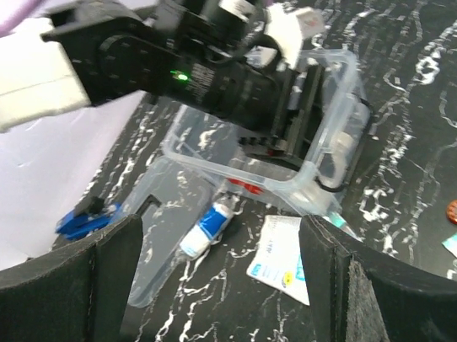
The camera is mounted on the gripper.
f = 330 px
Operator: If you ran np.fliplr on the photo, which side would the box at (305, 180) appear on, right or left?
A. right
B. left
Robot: B.
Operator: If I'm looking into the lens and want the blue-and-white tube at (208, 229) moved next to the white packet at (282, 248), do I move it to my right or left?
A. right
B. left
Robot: B.
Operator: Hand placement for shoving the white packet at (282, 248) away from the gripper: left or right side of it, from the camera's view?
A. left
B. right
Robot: A.
